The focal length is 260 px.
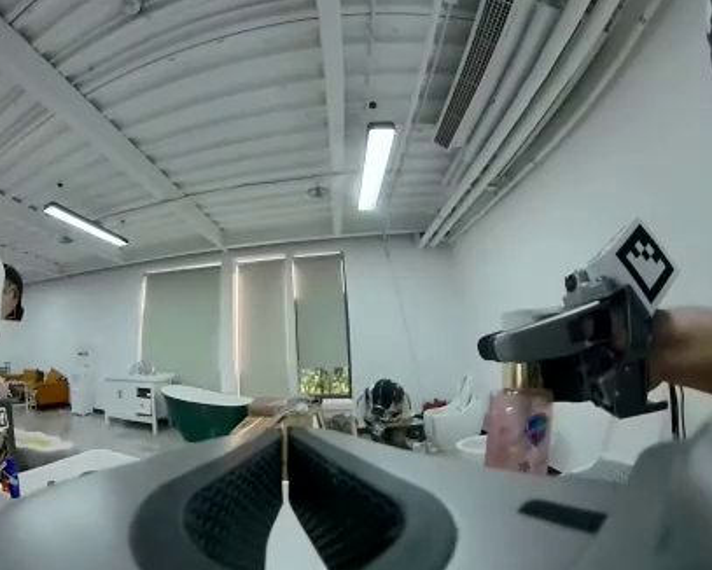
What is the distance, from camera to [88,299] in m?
3.183

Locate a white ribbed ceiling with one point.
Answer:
(158,34)

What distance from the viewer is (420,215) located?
3676mm

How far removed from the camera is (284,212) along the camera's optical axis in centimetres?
322.4

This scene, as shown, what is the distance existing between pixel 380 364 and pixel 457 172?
8.079 feet

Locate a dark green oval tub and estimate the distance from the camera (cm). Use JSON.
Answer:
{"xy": [207, 410], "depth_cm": 248.7}

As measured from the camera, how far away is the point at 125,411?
251.7 cm

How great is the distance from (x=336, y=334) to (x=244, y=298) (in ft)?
4.832

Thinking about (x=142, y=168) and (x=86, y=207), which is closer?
(x=142, y=168)

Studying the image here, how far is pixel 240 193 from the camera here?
2640mm

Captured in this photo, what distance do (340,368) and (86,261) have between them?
15.389ft

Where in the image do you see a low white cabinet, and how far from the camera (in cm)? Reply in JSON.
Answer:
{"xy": [135, 396], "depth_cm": 259.9}

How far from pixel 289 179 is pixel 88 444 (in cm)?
377.5

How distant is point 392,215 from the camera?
3640 millimetres

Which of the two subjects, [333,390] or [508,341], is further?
[333,390]

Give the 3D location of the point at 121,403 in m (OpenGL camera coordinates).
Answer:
(-3.225, -1.685, -2.537)

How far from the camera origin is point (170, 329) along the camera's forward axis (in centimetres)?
338.2

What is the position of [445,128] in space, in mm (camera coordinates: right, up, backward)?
(708, 1160, -1882)

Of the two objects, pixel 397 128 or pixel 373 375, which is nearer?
pixel 397 128

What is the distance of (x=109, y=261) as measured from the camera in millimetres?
3189
